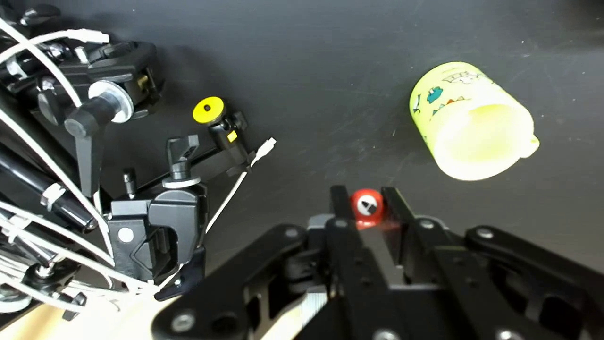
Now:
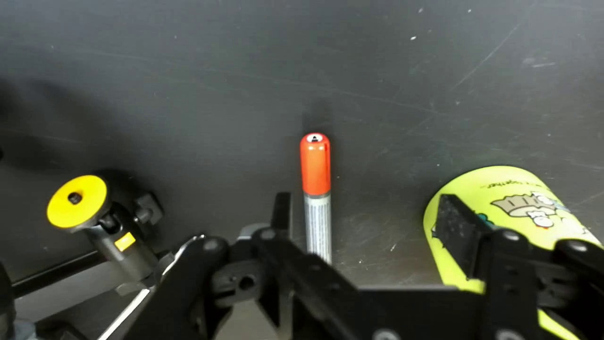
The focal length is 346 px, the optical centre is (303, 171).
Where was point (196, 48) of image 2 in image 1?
[265, 14]
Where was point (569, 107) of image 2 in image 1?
[482, 18]
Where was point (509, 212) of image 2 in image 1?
[451, 81]
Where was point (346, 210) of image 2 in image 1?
[360, 108]
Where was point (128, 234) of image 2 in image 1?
[233, 131]
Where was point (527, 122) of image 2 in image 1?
[460, 31]
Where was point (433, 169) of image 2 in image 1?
[409, 71]
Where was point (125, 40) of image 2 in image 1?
[228, 15]
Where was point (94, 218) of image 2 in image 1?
[218, 118]
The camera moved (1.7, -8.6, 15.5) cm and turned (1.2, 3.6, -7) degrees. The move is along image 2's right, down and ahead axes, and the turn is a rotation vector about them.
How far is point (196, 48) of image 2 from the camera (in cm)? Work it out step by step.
Match in image 1: (265, 14)
Lens distortion: small
Without the rotation = (265, 14) rotated by (-1.2, -3.6, 7) degrees = (262, 17)
Parallax in x = 262 - 196 = 66 px
Pixels from centre = 262 - 303 = -41 px
Depth = (focal length * move right - pixels from centre * move ahead) / parallax = (346 * 1.7 - (-41) * 15.5) / 66 = (588.2 - (-635.5)) / 66 = 1223.7 / 66 = 18.5 cm
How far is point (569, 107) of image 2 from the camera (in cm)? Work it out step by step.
Match in image 1: (482, 18)
Lens distortion: small
Without the rotation = (482, 18) rotated by (-1.2, -3.6, 7) degrees = (470, 52)
Parallax in x = 470 - 569 = -99 px
Pixels from centre = 470 - 303 = 167 px
Depth = (focal length * move right - pixels from centre * move ahead) / parallax = (346 * 1.7 - 167 * 15.5) / (-99) = (588.2 - 2588.5) / (-99) = -2000.3 / (-99) = 20.2 cm
